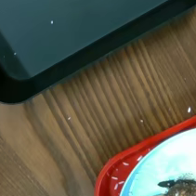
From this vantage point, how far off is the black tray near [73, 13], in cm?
25.5 cm, roughly.
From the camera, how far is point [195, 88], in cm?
It's about 27.1 cm away.
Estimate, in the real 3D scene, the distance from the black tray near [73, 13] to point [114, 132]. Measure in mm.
About 109 mm.
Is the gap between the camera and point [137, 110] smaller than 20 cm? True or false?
false
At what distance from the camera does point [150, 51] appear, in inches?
It's 10.4 in away.
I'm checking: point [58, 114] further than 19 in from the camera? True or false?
false
